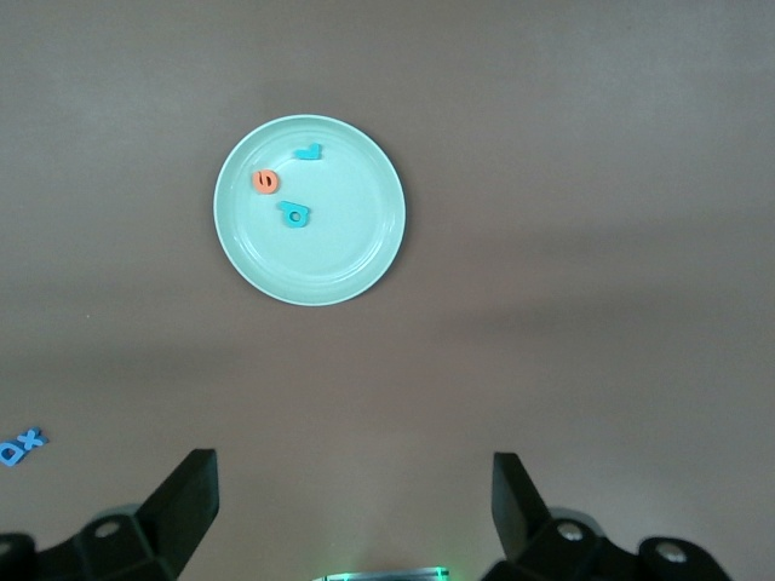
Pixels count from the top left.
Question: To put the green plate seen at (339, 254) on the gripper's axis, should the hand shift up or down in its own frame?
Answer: up

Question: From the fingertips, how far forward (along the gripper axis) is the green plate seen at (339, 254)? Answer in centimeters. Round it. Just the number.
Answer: 37

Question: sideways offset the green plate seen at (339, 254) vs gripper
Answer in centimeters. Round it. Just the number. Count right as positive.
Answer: -4

